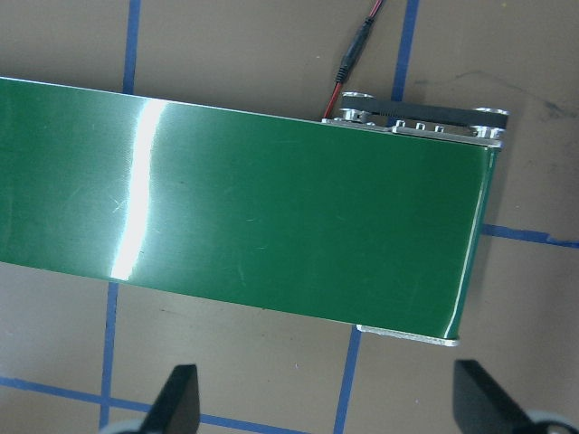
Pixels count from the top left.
distance from camera to pixel (456,177) ... 28.9 cm
pixel (344,182) depth from viewpoint ... 29.8 cm
depth reading for pixel (73,307) ... 41.6 cm
larger camera distance pixel (521,302) or pixel (316,204) ... pixel (521,302)
